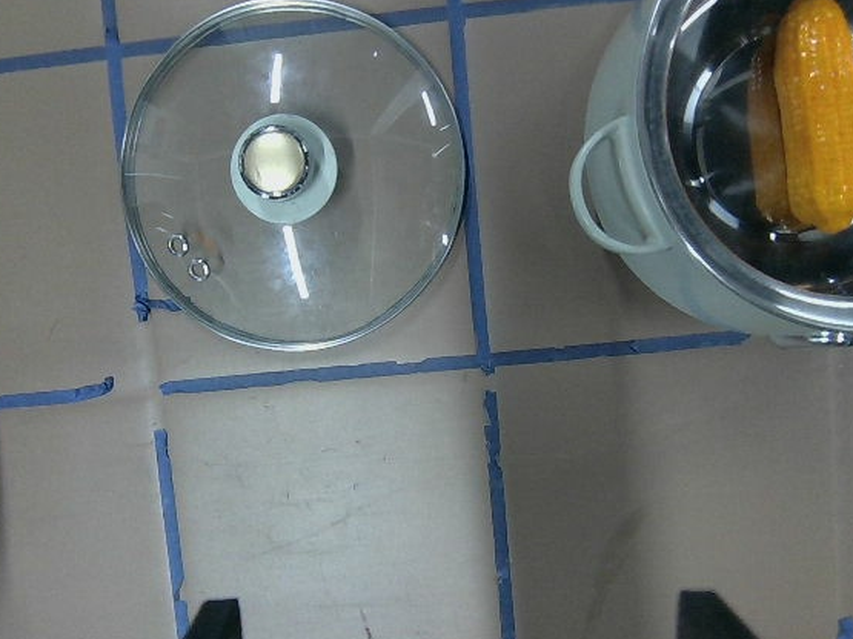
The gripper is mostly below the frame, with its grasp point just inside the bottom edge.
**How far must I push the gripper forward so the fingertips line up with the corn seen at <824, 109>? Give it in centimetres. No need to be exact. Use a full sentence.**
Along where the gripper points, the separation between its tips and the corn seen at <824, 109> is 25 centimetres.

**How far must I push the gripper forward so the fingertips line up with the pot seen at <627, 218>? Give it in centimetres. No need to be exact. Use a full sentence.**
Along where the gripper points, the separation between its tips and the pot seen at <627, 218> is 24 centimetres.

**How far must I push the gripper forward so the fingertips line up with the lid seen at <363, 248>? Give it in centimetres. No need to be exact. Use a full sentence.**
Along where the gripper points, the separation between its tips and the lid seen at <363, 248> is 35 centimetres.

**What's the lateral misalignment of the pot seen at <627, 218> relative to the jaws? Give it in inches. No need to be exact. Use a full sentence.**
Relative to the jaws, the side-to-side position of the pot seen at <627, 218> is 4 inches right.

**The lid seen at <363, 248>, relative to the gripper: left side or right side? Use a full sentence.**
Compared with the jaws, the lid seen at <363, 248> is off to the left.

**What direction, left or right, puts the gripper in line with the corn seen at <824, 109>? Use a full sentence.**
With respect to the fingers, the corn seen at <824, 109> is located on the right.

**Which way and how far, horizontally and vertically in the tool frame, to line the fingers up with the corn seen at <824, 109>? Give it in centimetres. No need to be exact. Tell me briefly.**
It's 22 centimetres right and 17 centimetres up.

